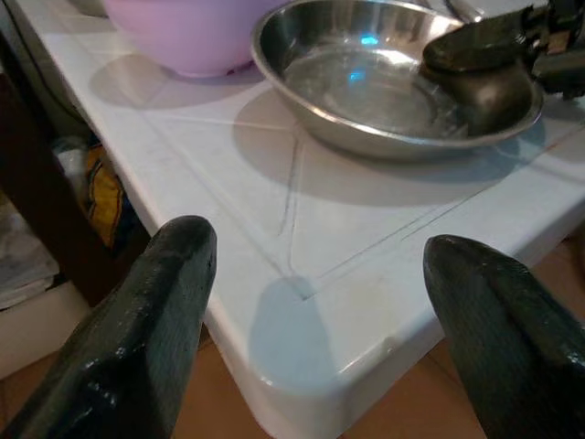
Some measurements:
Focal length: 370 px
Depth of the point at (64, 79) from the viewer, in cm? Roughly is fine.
Around 32 cm.
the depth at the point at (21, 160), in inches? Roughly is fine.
Around 17 in.
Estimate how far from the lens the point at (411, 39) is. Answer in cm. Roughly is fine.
Around 28 cm.
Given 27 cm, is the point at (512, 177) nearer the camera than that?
Yep.
